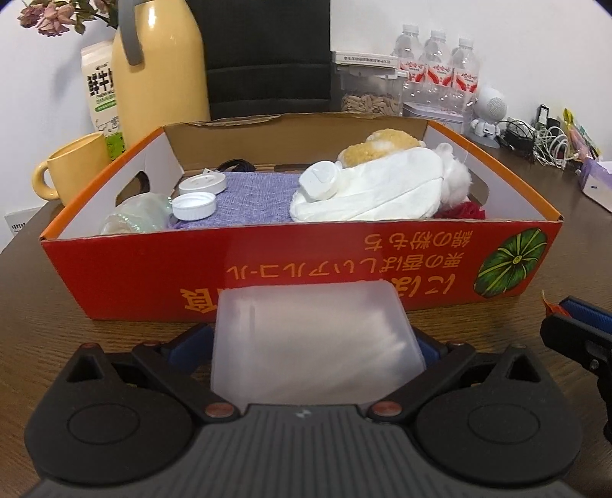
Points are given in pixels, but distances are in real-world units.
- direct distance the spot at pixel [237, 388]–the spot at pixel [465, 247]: 0.125 m
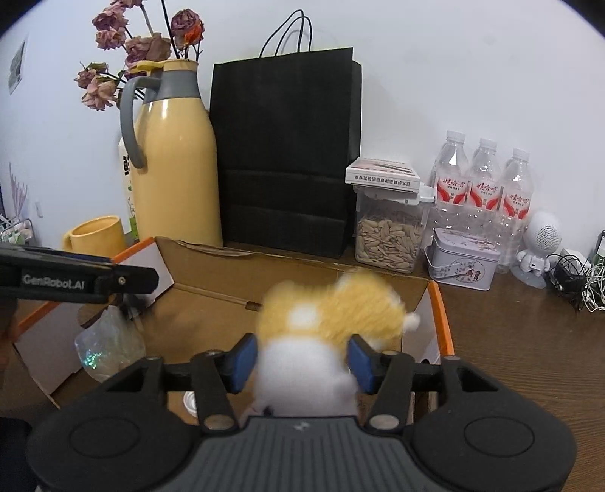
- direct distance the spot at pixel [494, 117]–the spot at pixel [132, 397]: 0.569 m
